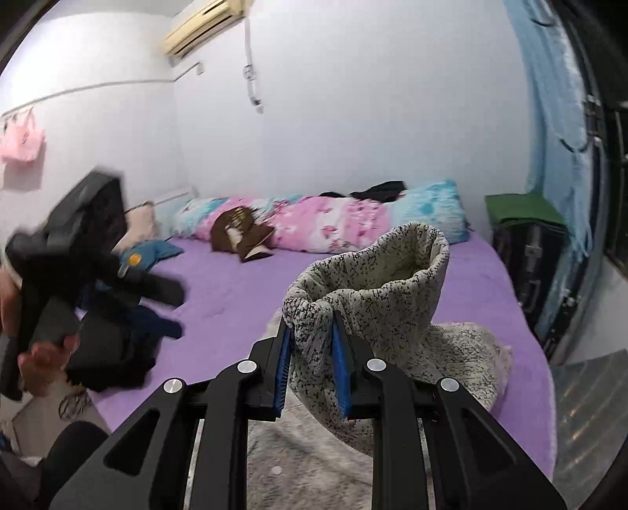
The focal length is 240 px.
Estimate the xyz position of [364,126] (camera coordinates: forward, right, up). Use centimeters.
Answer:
(114.2, 30.3, 74.6)

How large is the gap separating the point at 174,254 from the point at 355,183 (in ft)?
3.501

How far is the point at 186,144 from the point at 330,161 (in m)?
1.240

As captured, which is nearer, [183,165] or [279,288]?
[279,288]

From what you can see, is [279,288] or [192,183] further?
[192,183]

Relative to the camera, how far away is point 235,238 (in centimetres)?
114.2

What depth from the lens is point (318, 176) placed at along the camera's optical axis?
1.366 m

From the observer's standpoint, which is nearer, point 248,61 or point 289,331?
point 289,331

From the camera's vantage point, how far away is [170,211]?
5.465 ft

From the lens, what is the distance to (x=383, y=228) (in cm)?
95.3

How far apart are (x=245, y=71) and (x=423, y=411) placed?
71.77 inches

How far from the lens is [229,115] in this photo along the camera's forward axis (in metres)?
1.412

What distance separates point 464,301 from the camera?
1.755ft

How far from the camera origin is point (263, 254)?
42.15 inches

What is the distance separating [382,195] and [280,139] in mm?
728

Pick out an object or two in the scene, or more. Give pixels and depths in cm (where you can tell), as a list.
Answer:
- rolled quilt (314, 224): 107.0 cm
- suitcase (530, 255)

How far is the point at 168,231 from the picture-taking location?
160.8 centimetres

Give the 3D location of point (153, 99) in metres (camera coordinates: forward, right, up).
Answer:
(1.327, -1.238, 1.330)
